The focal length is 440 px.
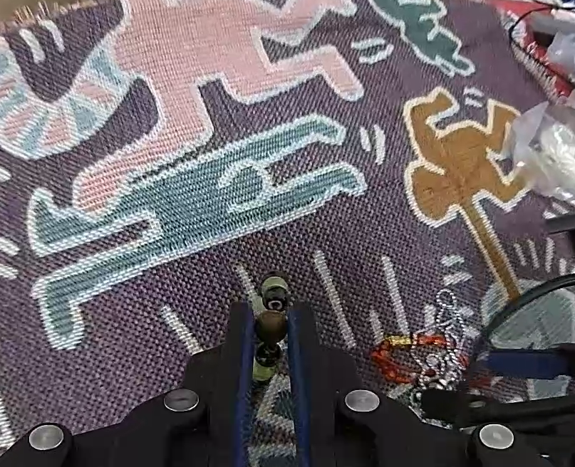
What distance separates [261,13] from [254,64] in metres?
0.04

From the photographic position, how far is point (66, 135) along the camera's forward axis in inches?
9.98

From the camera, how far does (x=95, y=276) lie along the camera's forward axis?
22.8cm

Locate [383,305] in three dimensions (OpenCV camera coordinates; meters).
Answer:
(0.060, 0.045, 0.269)

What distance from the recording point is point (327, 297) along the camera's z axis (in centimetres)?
26.1

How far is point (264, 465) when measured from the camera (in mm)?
215

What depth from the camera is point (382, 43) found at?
36.0 centimetres

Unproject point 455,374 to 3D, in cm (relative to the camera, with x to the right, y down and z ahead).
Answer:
(11.1, 9.4, 26.4)

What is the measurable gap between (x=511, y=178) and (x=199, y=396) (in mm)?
348

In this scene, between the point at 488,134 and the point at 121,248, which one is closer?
the point at 121,248

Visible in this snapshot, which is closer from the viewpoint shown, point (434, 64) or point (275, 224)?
point (275, 224)

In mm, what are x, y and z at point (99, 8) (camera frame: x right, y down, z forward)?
(-133, -158, 260)

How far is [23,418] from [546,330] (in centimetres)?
36.0

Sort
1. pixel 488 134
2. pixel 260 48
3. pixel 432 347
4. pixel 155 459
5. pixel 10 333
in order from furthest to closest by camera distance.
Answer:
pixel 488 134
pixel 260 48
pixel 432 347
pixel 10 333
pixel 155 459

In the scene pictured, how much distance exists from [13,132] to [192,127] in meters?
0.12

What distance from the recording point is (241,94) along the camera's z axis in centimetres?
30.2

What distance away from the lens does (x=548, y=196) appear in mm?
353

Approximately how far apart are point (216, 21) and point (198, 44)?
0.079 feet

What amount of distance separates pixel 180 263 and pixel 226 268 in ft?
0.09

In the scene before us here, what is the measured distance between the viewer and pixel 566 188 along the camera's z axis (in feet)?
1.01

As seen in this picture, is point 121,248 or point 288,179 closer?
point 121,248

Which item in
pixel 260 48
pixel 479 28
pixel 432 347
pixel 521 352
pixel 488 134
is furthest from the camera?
pixel 479 28

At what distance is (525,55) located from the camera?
0.43 meters
